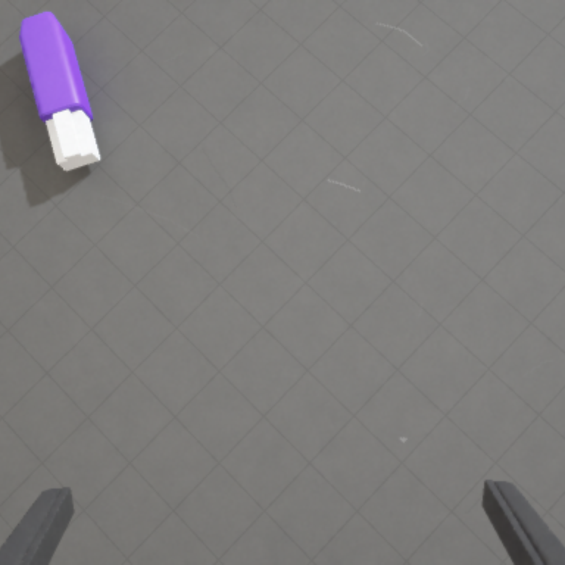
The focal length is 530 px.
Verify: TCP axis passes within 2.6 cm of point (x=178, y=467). No.
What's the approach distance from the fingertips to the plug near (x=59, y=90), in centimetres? 8.6 cm.
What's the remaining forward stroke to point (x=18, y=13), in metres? 0.114 m.
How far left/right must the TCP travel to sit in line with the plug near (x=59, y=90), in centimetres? Left: 6.6 cm.
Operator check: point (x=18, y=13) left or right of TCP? Left.
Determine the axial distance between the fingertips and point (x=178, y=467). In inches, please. 1.8 in.
